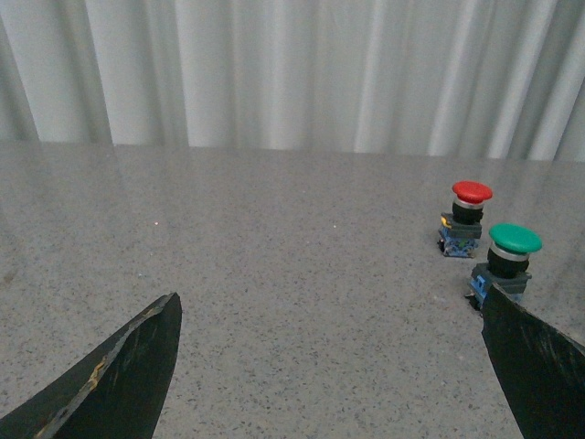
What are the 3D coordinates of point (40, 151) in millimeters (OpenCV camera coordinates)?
(-459, -134, 659)

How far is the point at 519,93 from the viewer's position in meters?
0.622

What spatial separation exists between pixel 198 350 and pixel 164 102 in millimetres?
548

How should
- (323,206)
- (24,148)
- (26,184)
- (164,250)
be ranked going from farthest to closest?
(24,148) → (26,184) → (323,206) → (164,250)

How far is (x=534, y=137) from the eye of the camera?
676 mm

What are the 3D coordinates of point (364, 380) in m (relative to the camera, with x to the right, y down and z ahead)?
(0.050, 0.107, 0.251)

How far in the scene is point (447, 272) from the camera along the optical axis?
36.5 cm

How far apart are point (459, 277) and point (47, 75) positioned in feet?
2.459

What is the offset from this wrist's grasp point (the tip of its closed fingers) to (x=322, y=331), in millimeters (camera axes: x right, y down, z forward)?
(15, 63, 188)

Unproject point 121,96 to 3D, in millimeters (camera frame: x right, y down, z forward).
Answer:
(-312, -234, 661)

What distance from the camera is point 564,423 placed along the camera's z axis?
73 millimetres

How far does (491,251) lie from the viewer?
0.297 metres

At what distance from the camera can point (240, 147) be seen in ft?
2.332

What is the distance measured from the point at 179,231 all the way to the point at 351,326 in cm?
22.9

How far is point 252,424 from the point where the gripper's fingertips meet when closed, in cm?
16.0

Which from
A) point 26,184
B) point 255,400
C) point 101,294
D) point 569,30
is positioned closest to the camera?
point 255,400

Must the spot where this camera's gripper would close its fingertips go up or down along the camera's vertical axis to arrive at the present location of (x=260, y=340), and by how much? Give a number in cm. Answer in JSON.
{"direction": "down", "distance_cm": 6.8}

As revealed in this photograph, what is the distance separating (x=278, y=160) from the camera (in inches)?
25.39

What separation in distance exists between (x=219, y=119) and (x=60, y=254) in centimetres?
39.3

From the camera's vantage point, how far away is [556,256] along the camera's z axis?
0.395m

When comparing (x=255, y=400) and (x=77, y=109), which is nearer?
(x=255, y=400)

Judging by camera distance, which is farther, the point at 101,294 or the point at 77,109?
the point at 77,109

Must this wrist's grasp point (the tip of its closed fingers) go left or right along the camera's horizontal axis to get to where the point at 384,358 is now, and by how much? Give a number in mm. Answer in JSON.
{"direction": "right", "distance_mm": 59}

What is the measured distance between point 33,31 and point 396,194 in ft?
2.181

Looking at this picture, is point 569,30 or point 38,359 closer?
point 38,359

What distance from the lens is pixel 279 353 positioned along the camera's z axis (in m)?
0.270

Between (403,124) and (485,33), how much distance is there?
189 millimetres
